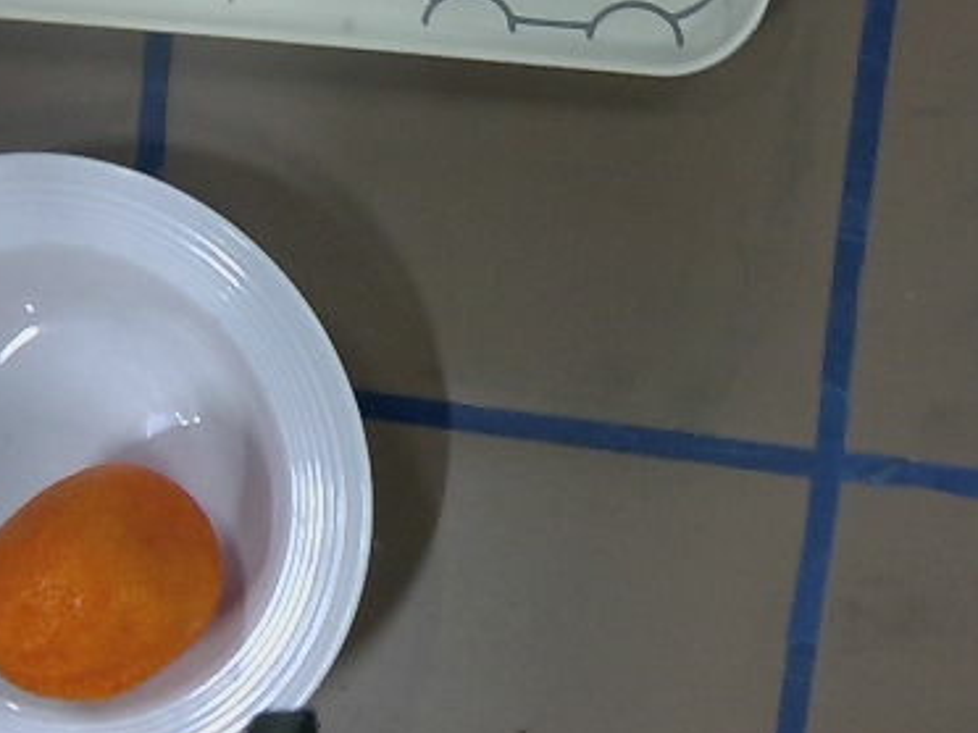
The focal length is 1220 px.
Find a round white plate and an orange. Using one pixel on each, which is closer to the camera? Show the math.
Round white plate: at (24, 319), depth ≈ 42.5 cm
Orange: at (95, 587), depth ≈ 38.2 cm
Compare the depths: 38.2 < 42.5
Answer: orange
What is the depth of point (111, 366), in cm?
43.1
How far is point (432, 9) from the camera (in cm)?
40.9
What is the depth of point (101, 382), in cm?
43.2
